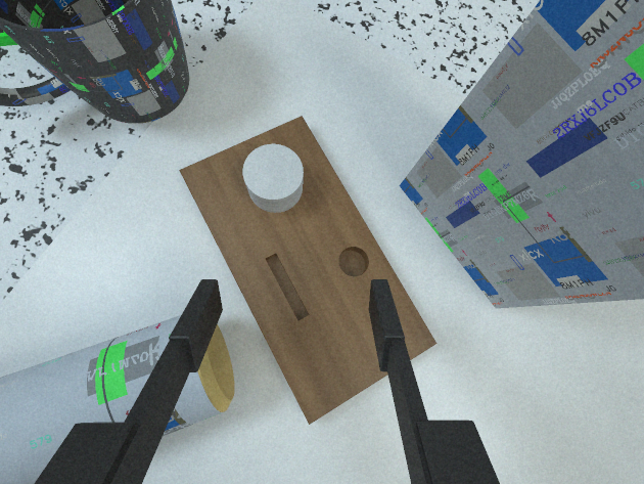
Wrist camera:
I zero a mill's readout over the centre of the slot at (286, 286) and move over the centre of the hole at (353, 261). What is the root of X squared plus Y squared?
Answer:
4.3 cm
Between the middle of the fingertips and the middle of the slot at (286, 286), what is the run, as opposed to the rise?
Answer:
1.1 cm
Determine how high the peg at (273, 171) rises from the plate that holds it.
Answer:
2.3 cm
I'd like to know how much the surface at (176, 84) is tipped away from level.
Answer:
82 deg
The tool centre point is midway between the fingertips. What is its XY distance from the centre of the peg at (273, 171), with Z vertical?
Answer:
7.3 cm
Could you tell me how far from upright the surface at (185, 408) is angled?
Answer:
52 deg
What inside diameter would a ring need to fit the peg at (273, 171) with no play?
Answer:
3.4 cm
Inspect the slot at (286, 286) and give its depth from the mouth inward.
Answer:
0.7 cm
